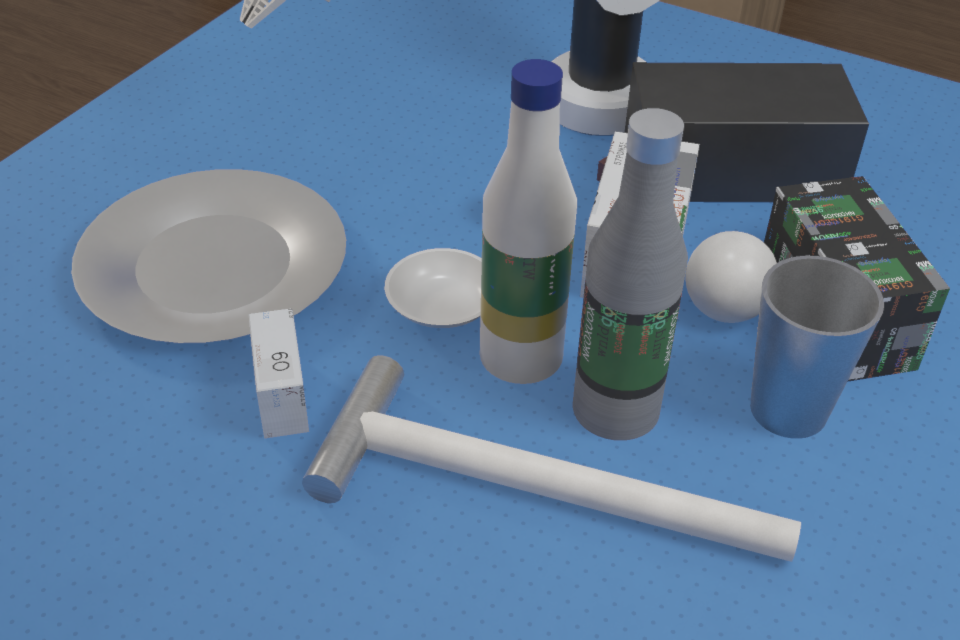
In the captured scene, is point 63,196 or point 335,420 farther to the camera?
point 63,196

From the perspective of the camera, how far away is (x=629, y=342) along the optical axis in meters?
0.712

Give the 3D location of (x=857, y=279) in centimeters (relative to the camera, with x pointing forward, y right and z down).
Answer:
(74.2, 24.1, -2.6)

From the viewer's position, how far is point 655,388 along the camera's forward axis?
0.750m

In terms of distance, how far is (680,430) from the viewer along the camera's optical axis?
78.2 cm

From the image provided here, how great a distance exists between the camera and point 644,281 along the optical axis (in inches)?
26.74

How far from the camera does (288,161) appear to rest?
1.000m

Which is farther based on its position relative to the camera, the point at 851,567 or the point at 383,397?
the point at 383,397

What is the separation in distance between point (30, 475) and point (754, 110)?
60.1 cm

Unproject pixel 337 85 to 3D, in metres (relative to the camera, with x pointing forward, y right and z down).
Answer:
(1.089, -0.134, -0.220)

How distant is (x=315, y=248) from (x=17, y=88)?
221.4cm

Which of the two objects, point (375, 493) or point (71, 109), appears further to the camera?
point (71, 109)

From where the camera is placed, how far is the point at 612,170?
0.877m

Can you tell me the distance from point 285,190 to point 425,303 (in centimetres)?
17.1

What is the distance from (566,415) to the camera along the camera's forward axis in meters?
0.791

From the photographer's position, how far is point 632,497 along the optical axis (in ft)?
2.332

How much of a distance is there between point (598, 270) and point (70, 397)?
14.80 inches
